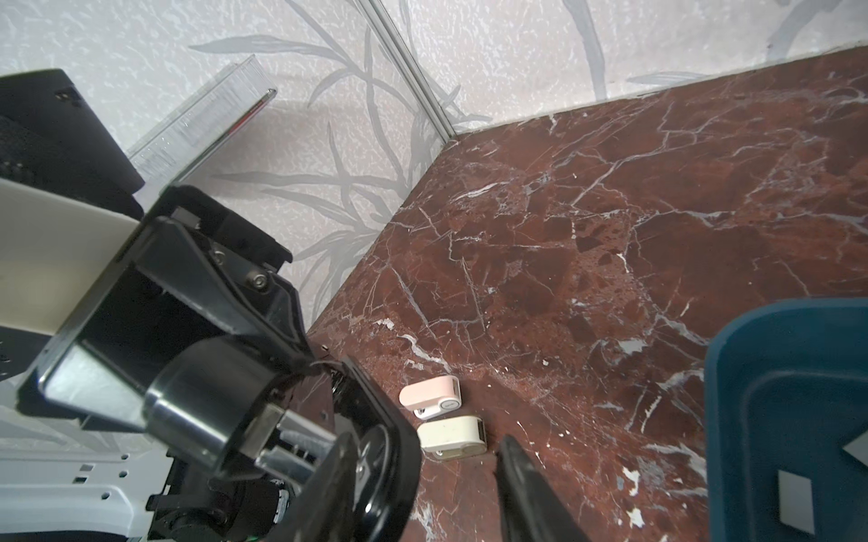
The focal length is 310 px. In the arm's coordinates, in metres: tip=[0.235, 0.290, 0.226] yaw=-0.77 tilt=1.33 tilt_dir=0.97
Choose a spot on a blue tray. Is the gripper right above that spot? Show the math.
Blue tray: at (776, 392)
Where the gripper would land: (419, 447)
Error right in the image ≈ 0.142 m
Error up in the image ≈ 0.061 m
Image right, in the arm's axes = (cos(yaw), sin(yaw)) = (cos(-0.77), sin(-0.77)) = (0.718, -0.696)
Image up, in the arm's axes = (-sin(yaw), cos(yaw)) = (0.696, 0.718)
Move = error right × image right + error up × image up = 0.142 × (0.718, -0.696) + 0.061 × (0.696, 0.718) = (0.144, -0.055) m
New position = tip + move = (0.235, 0.290) + (0.144, -0.055) = (0.379, 0.235) m
Length of the move = √(0.144² + (-0.055)²) = 0.154 m
Lined up (within 0.02 m)? 0.154 ≥ 0.02, so no
